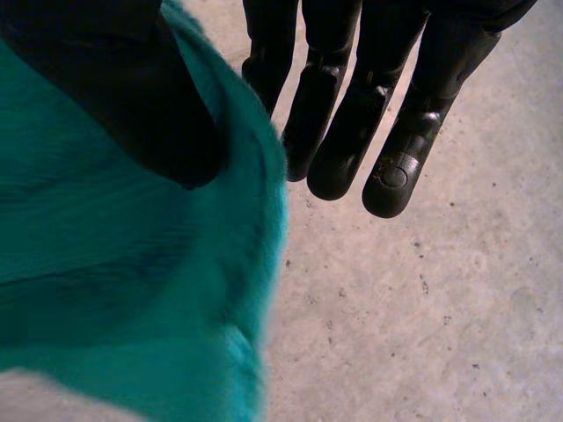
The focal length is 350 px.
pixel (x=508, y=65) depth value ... 33.6 inches
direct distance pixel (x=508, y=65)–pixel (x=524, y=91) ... 3.1 inches
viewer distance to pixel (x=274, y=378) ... 21.1 inches
